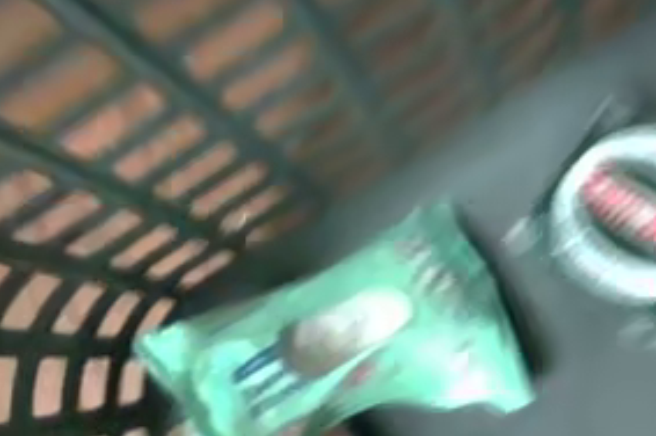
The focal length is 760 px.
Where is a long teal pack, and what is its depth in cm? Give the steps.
Position in the image: (378, 335)
Edges: (201, 432), (499, 294)
Apparent span = √((499 - 201)² + (432 - 294)²) = 328 px
True span ≈ 11.4 cm
Depth = focal length · true span / apparent span = 760 · 11.4 / 328 = 26.4 cm
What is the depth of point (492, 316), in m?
0.262
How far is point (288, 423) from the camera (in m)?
0.244
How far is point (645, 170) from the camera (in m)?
0.258
